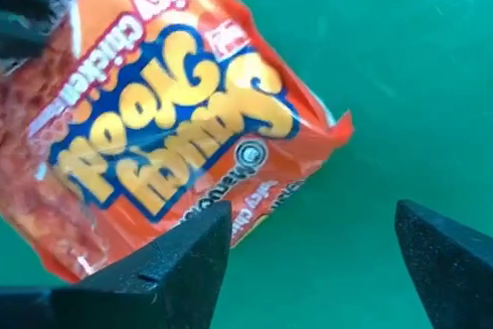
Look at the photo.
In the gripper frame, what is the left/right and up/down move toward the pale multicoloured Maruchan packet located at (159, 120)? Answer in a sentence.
To line the gripper up with the pale multicoloured Maruchan packet located at (159, 120) in its own frame, it should move 5.4 cm to the left and 3.1 cm up.
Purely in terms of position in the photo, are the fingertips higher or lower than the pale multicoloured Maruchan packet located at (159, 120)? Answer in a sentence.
The fingertips are lower in the photo.
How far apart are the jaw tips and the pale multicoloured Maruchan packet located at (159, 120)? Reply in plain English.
About 6.3 cm from the pale multicoloured Maruchan packet located at (159, 120).
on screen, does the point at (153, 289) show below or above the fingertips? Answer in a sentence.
The point at (153, 289) appears below the fingertips in the shot.
